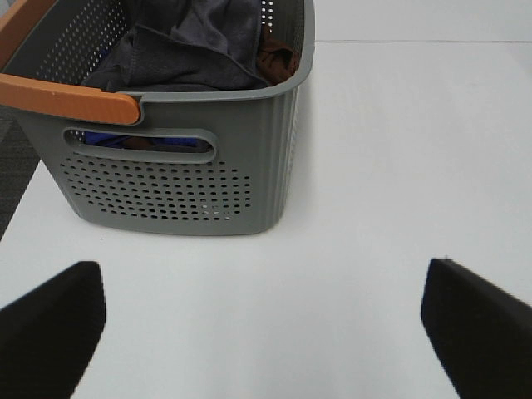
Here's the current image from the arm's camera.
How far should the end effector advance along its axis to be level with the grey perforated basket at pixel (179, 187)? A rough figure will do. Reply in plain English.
It's 0.24 m.
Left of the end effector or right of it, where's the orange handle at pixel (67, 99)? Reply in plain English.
Looks like left.
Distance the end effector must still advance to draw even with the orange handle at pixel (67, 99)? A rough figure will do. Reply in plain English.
Roughly 0.19 m.
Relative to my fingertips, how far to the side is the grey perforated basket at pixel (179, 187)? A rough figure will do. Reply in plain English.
Roughly 0.07 m to the left.
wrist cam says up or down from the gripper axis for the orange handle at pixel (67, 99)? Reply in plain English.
Up from the camera's view.
